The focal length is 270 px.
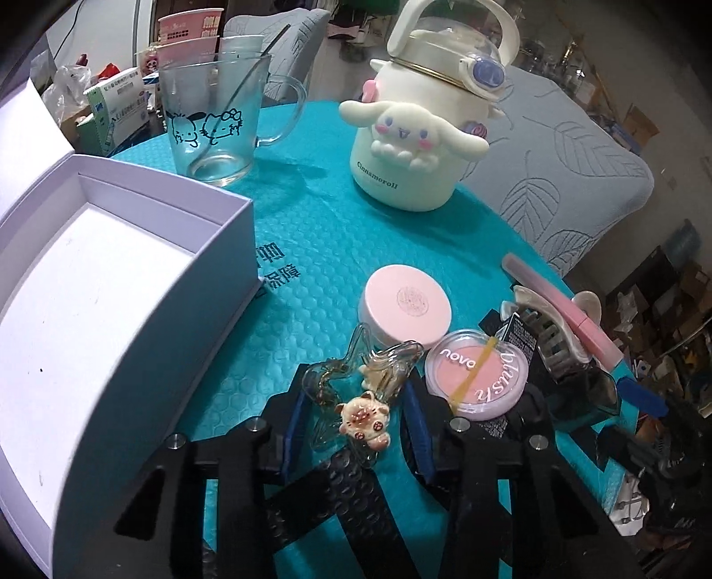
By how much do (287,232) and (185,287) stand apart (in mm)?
106

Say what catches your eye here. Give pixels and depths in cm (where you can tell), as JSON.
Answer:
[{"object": "white cartoon bottle", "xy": [414, 147], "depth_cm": 15.0}, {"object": "small bear charm", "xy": [362, 419], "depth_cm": 9.9}, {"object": "pink blush compact", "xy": [481, 376], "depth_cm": 12.0}, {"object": "glass mug", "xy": [214, 120]}, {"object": "pink round jar", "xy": [407, 303], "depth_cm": 14.0}, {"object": "open white box", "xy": [89, 290]}]

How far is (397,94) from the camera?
5.55 inches

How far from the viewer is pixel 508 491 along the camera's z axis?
109 mm

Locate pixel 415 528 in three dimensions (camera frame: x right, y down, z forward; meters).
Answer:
(0.029, 0.109, 0.095)

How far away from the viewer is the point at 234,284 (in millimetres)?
119

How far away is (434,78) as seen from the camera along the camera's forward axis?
124 mm

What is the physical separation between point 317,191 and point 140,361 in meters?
0.19

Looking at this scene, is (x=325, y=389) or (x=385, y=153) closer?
(x=325, y=389)

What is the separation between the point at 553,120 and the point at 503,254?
280mm

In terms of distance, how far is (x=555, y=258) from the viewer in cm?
30.3

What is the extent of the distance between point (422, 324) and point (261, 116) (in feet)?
1.07

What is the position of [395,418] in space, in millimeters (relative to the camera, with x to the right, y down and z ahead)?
(20, 57, 124)

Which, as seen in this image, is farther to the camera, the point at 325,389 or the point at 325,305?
the point at 325,305

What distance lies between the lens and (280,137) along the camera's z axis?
0.20 meters

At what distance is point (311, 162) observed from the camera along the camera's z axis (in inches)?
9.38

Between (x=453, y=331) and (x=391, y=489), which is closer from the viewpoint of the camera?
(x=391, y=489)

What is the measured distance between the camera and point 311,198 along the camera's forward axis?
0.21m
